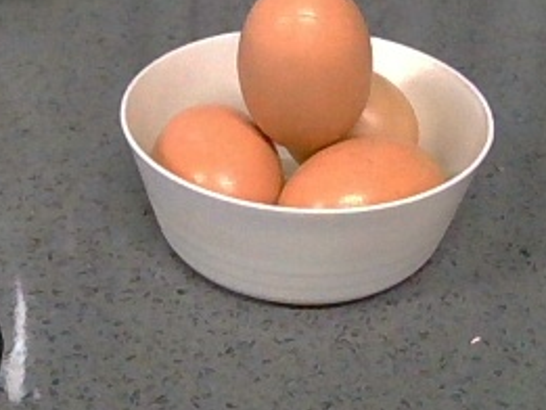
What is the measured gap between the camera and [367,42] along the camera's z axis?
25.7cm

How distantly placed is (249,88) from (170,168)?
3.5 cm

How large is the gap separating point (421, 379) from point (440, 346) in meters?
0.01

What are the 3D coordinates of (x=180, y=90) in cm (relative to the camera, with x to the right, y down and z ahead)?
(-3.2, -4.0, 29.0)

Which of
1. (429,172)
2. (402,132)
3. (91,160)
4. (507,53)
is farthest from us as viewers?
(507,53)

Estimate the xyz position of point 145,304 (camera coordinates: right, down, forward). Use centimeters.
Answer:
(-3.9, 3.0, 25.8)

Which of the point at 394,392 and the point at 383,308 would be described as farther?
the point at 383,308

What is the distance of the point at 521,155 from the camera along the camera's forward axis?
33.5cm

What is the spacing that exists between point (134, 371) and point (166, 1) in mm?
274

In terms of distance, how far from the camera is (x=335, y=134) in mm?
263

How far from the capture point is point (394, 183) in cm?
24.3

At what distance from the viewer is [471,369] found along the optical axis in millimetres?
241

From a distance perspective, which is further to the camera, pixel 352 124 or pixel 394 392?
pixel 352 124

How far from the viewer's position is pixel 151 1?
17.96 inches

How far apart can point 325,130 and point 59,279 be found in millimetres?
96

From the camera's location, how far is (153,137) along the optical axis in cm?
27.3

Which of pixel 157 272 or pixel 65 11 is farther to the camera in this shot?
pixel 65 11

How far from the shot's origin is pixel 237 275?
250 millimetres

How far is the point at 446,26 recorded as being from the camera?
0.44 m

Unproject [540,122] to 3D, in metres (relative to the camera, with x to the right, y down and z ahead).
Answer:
(0.115, -0.036, 0.358)

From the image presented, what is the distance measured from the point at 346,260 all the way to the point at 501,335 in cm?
5.5

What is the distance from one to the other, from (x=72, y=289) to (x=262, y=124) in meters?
0.08

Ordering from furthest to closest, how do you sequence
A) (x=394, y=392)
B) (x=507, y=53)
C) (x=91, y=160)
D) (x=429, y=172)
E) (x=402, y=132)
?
(x=507, y=53), (x=91, y=160), (x=402, y=132), (x=429, y=172), (x=394, y=392)
